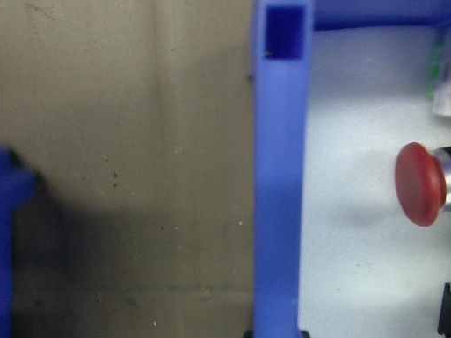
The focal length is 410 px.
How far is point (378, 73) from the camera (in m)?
0.216
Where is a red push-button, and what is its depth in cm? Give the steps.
Position in the image: (419, 184)
Edge pixels: (412, 142), (426, 225)
Span in pixels = sqrt((426 - 412)**2 + (225 - 142)**2) = 84 px
Physical span ~ 4.5 cm
Distance from the camera = focal length * physical span / span in pixels = 410 * 4.5 / 84 = 22.0 cm
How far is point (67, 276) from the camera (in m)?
0.251
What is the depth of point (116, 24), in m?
0.209
